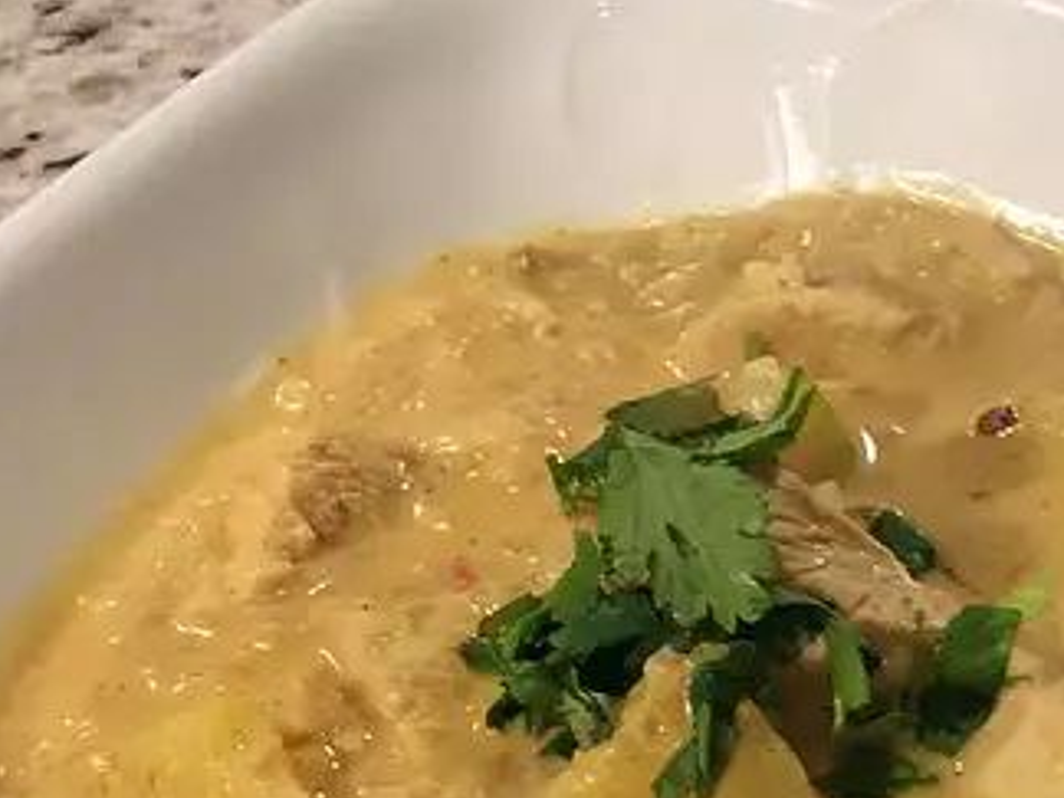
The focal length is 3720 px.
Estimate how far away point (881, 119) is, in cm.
36.0
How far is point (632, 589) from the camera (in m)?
0.290
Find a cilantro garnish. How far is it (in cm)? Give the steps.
Location: (720, 609)
Edges: (576, 550), (990, 714)
Apparent size = √((990 - 576)² + (714 - 550)²) = 445 px
Actual size ≈ 3.5 cm
Depth = focal length × actual size / apparent size = 3720 × 3.5 / 445 = 29.3 cm
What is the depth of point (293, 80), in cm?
34.3
